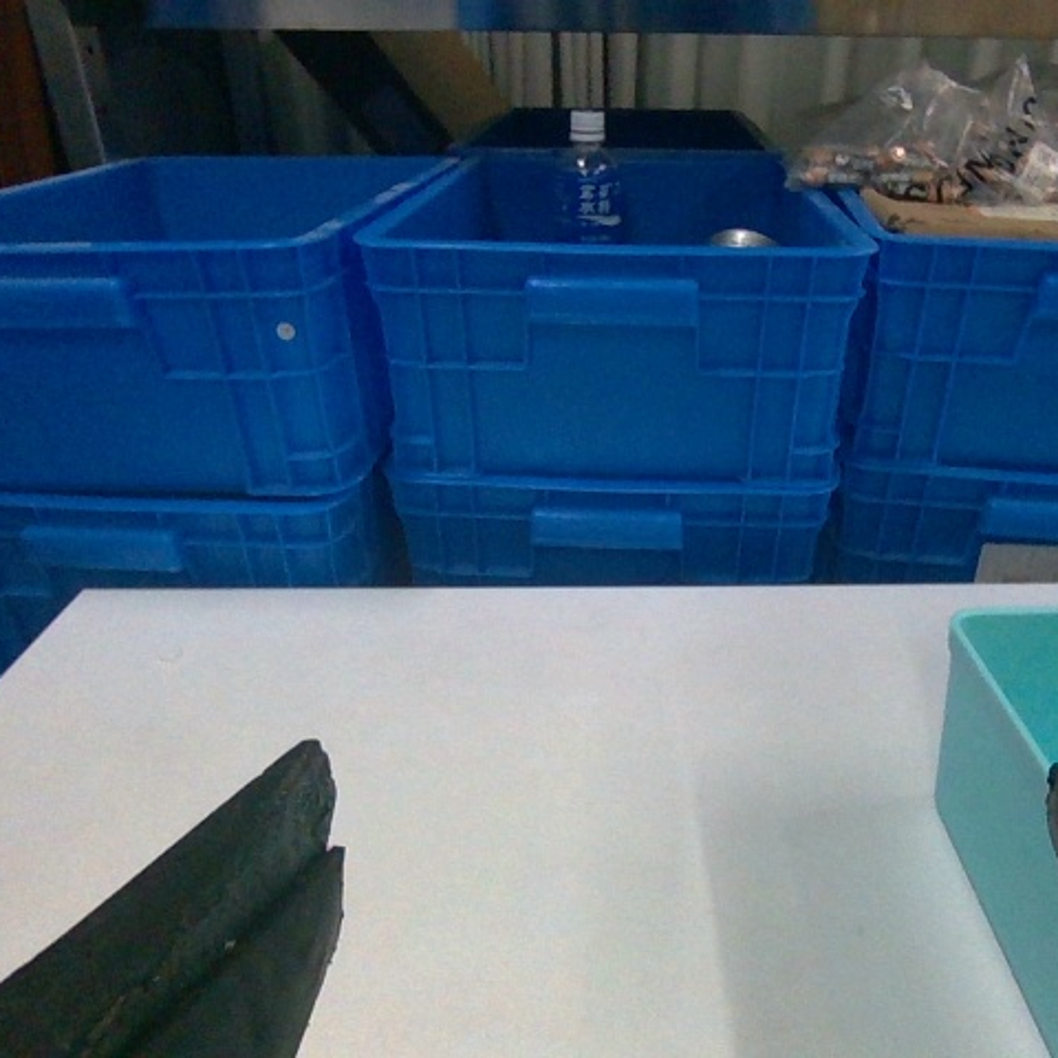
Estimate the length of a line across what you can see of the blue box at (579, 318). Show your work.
Actual span ≈ 29.0 cm
Endpoints: (381, 317), (848, 321)
Apparent span = √((848 − 381)² + (321 − 317)²) = 467 px
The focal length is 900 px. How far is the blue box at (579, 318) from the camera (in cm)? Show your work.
Distance = focal length × actual span / apparent span = 900 × 29.0 / 467 = 55.9 cm
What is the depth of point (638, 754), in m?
0.457
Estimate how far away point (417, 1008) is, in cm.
33.6
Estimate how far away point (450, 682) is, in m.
0.506
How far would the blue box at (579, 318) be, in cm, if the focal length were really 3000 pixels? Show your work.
Distance = focal length × actual span / apparent span = 3000 × 29.0 / 467 = 186.3 cm
